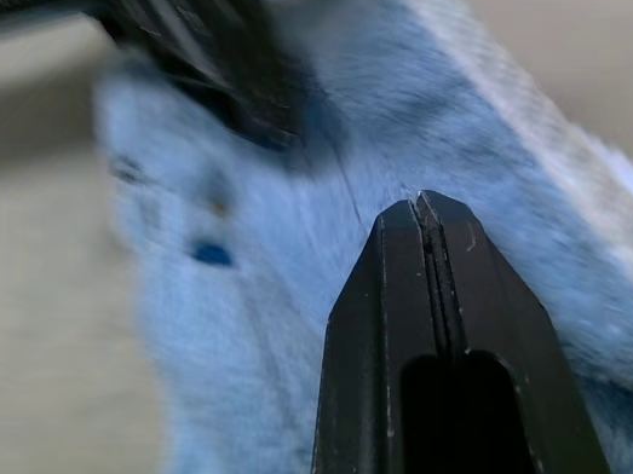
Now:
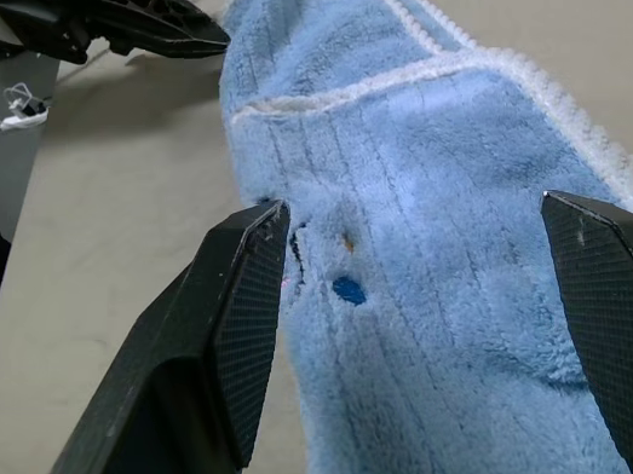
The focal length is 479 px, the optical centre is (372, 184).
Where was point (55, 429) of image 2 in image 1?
out of view
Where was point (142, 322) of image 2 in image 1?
on the gripper
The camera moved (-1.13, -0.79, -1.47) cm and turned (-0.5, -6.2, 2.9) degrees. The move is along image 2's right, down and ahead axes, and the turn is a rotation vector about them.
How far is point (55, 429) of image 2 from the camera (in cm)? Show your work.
Match in image 1: out of view, so can't triangulate
Depth by eye ≈ 15.3 cm
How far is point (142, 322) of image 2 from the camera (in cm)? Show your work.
Match in image 1: it moves with the camera, so can't triangulate
Depth by eye ≈ 6.4 cm
